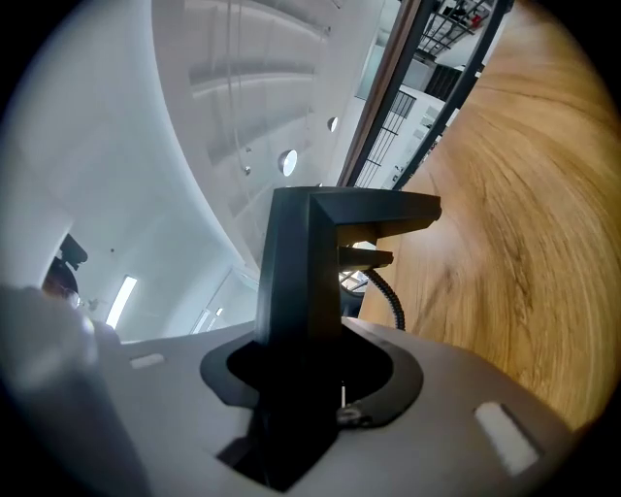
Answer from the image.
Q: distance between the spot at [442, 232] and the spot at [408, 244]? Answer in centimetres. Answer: Close to 10.5 centimetres.
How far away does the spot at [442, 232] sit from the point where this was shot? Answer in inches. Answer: 8.1 inches from the camera.
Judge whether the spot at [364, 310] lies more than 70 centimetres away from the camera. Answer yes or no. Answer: No
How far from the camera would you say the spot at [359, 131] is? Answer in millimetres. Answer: The spot at [359, 131] sits about 428 millimetres away.
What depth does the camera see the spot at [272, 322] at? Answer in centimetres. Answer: 6.3 centimetres or so.
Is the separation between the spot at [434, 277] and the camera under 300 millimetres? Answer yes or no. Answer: Yes
